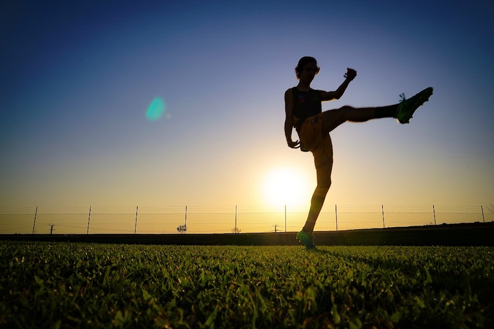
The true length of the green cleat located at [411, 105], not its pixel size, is 0.32 m.
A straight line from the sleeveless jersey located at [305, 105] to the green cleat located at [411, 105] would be 0.97 m long.
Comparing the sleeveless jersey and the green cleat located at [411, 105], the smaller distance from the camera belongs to the green cleat.
